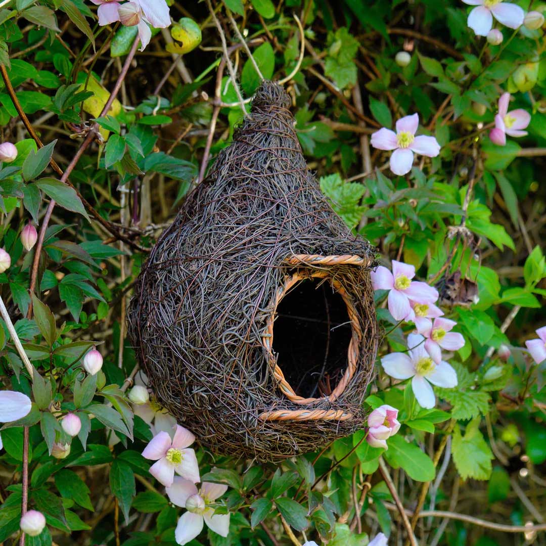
Operator: What gripper opening do I need for the pink flower bud at x=382, y=425? Give it in inches. Tell me briefly.
Robot: Maybe 0.9 inches.
Operator: Is the teardrop-shaped bird house's width under 3 inches?
Robot: No.
Operator: What's the distance to the pink flower bud at x=382, y=425 from the camera position? Give it in inches. Tell me briefly.
Robot: The pink flower bud at x=382, y=425 sits about 27.8 inches away.
Operator: How long do you think the green leaf at x=123, y=485 is? Give it in inches. Tell me briefly.
Robot: 1.7 inches.
Operator: how long is the thing, the teardrop-shaped bird house
Give it in inches. Tell me briefly.
Robot: About 9.7 inches, I think.
Operator: What's the actual width across the green leaf at x=123, y=485? Give it in inches. Tell me briefly.
Robot: It measures about 0.7 inches.
Operator: Give the 3D distance separating the pink flower bud at x=382, y=425 and the teardrop-shaped bird house at x=258, y=302. Give it in inches. Tell me briefly.
Robot: About 5.1 inches, straight-line.
